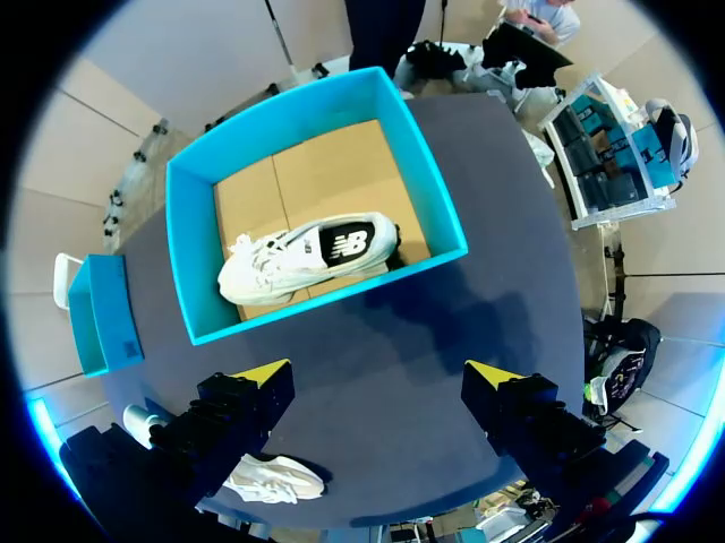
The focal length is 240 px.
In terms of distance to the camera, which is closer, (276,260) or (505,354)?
(276,260)

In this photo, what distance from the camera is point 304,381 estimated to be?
384 millimetres

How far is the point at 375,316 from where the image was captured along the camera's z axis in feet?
1.268

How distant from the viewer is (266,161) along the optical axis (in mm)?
377

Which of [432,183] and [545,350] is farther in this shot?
[545,350]

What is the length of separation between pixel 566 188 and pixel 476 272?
4.909 ft

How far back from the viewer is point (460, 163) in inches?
15.40

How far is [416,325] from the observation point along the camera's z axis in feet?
1.273

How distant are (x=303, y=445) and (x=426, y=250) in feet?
1.488

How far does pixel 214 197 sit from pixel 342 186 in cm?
26.6

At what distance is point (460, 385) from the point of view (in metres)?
0.390

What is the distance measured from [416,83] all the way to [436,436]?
180.2 cm

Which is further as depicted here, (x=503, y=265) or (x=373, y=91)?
(x=503, y=265)

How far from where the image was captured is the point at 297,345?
38.4 cm

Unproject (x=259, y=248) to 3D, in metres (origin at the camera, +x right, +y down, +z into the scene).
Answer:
(-0.161, -0.040, 0.293)

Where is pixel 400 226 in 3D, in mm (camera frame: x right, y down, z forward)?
(36, -85, 386)

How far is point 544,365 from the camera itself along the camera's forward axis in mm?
394
